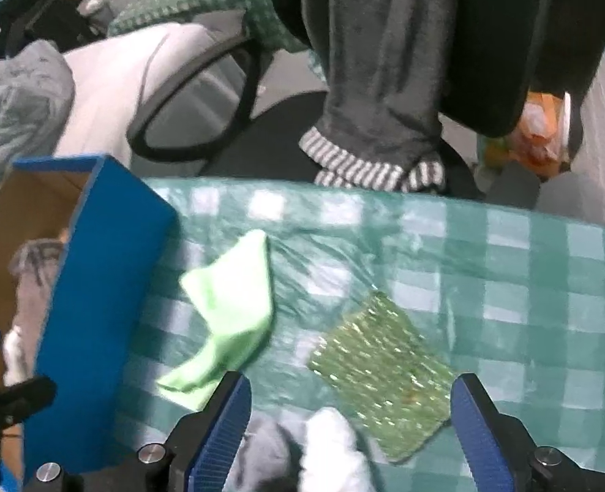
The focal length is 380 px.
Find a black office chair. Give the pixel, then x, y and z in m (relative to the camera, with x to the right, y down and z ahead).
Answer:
(488, 12), at (0.194, -0.269, 0.327)

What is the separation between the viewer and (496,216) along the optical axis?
27.3 cm

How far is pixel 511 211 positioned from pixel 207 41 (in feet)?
3.808

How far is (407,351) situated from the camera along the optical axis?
0.796 ft

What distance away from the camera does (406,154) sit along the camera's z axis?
53.4 cm

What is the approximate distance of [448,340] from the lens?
0.250m

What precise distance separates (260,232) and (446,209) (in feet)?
0.513

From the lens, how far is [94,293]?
0.281 meters

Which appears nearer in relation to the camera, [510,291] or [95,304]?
[510,291]

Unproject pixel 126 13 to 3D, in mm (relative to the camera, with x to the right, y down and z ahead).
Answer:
(-912, -1173, 1484)

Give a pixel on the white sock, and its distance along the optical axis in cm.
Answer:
(339, 476), 20.1 cm

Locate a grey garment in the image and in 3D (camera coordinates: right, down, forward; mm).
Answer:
(366, 43), at (83, -297, 489)

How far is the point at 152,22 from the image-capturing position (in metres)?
1.413

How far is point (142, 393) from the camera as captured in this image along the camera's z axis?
30.7cm

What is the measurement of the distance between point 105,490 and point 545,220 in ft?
1.048

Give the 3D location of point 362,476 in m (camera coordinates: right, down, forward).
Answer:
(0.035, 0.145, 0.205)

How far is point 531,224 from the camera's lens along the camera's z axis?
26.1cm

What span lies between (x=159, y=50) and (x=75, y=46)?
996 mm

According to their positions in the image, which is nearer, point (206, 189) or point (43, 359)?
point (43, 359)

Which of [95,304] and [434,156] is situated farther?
[434,156]
